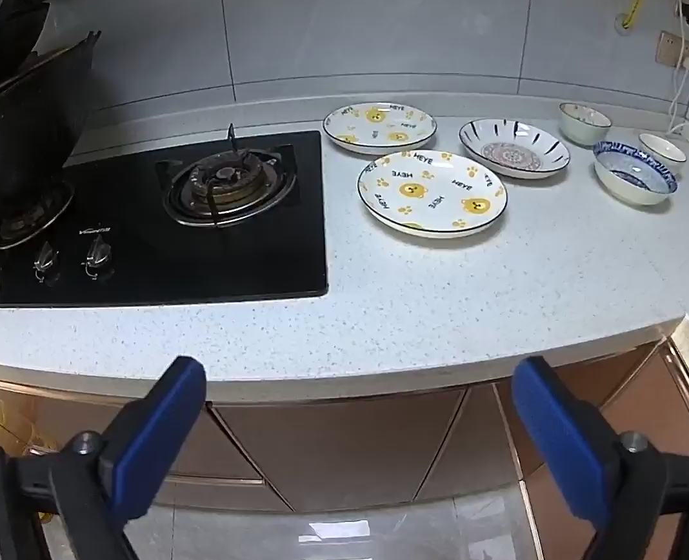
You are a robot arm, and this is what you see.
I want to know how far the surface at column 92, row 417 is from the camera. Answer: The surface at column 92, row 417 sits about 0.433 m away.
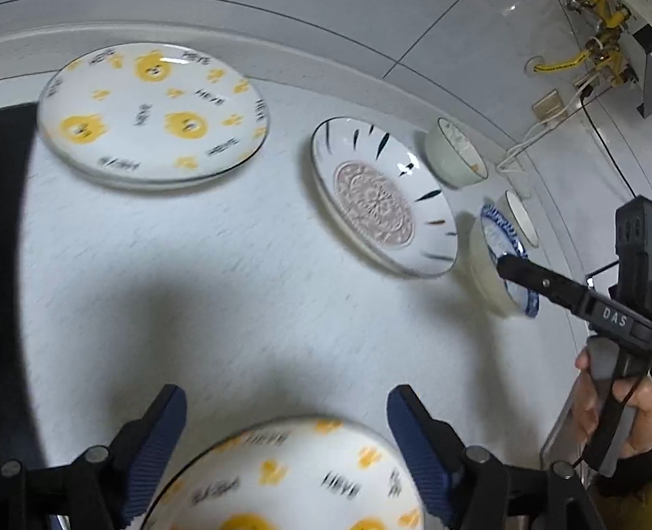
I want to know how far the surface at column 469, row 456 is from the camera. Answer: The surface at column 469, row 456 sits about 0.069 m away.
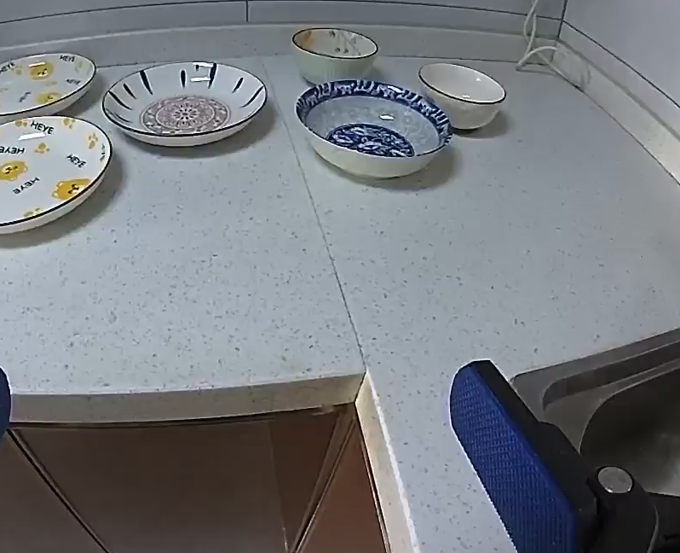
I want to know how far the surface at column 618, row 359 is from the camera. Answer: The surface at column 618, row 359 sits about 0.402 m away.
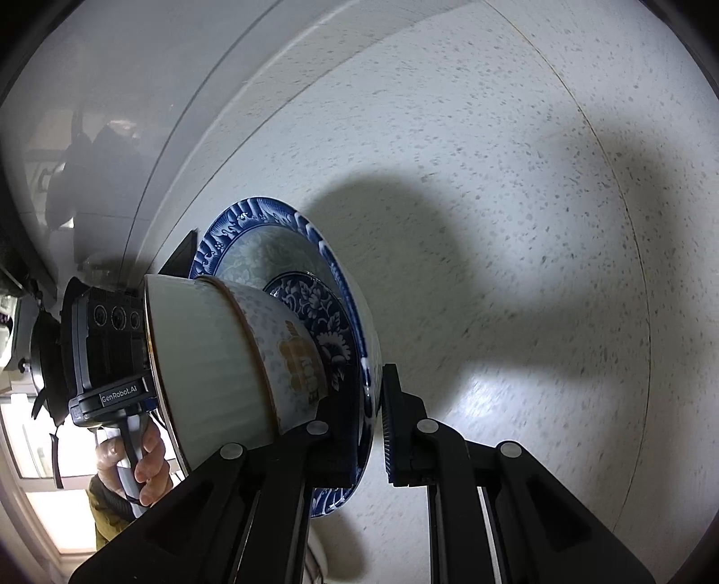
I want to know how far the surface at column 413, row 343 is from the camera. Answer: The surface at column 413, row 343 sits about 0.171 m away.
